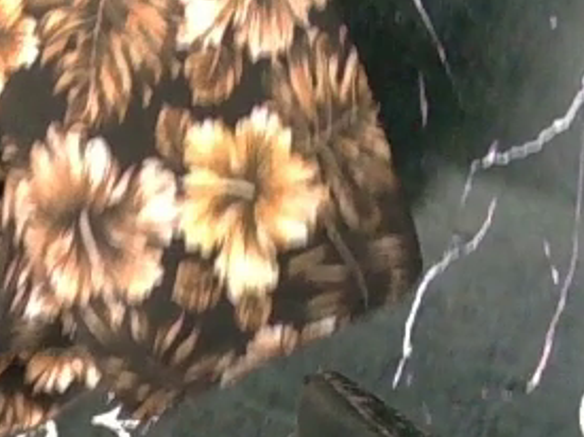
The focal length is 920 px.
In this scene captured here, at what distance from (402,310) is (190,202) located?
0.078 m

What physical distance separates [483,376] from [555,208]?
0.149 feet

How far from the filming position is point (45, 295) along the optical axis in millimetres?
160

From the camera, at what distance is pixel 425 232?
20.8cm

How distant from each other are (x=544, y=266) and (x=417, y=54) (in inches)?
2.08

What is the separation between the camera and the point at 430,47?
0.189 meters

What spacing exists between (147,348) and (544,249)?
89mm

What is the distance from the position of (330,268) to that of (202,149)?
0.031 metres

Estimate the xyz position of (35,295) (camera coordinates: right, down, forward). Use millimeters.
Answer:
(-46, 14, 162)

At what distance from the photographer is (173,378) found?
164 millimetres

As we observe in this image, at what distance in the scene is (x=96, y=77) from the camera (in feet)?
0.512

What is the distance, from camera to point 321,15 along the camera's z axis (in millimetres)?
166

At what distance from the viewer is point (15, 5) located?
15.4 cm

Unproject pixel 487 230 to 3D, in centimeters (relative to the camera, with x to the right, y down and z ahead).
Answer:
(3.9, 0.3, 20.5)

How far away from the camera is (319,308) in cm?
16.7

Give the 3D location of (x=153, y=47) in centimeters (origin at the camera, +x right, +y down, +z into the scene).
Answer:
(-2.4, -2.9, 15.8)

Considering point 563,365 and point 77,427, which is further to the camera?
point 77,427

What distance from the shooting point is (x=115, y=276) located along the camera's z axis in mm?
158

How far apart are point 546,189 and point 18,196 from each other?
0.105m
